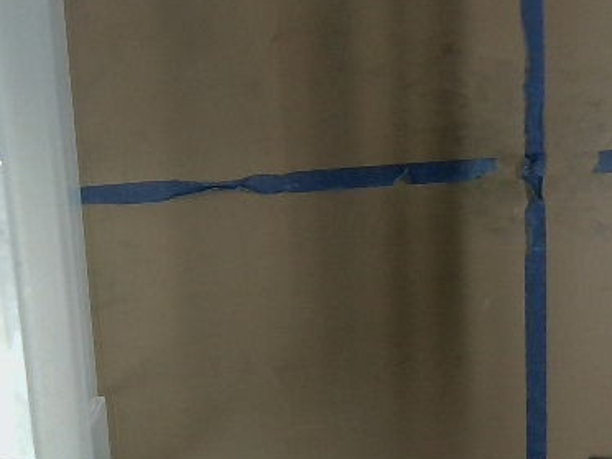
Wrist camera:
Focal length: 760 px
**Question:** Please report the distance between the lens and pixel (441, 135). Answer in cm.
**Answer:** 34.8 cm

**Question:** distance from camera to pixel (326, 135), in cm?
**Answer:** 35.0 cm

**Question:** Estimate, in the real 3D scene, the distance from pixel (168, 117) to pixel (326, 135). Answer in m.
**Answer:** 0.074 m

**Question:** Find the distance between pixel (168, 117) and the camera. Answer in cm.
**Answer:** 35.0 cm

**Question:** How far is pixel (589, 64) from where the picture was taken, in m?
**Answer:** 0.339 m

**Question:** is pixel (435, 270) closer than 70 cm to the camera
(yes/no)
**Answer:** yes

